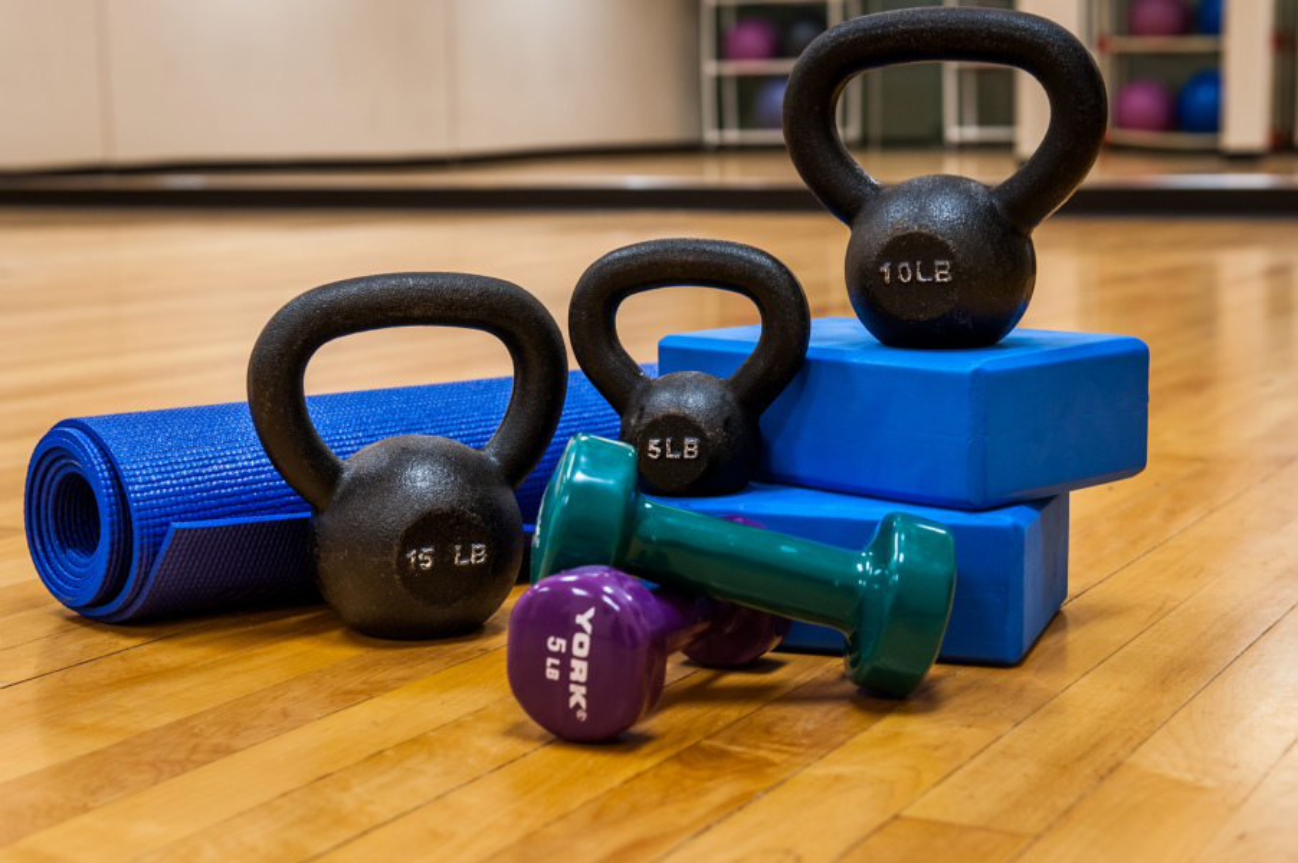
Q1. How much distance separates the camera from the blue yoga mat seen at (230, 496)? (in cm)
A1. It's 130.4cm away.

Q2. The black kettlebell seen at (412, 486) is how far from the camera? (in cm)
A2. Approximately 122.2cm.

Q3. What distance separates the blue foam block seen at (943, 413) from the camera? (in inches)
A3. Approximately 47.9in.

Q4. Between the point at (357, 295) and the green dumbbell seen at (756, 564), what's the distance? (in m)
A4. Approximately 0.258m.

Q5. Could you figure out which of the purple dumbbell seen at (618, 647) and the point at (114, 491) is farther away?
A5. The farther one is the point at (114, 491).

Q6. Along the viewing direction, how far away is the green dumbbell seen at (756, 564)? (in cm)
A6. That's 113.5cm.

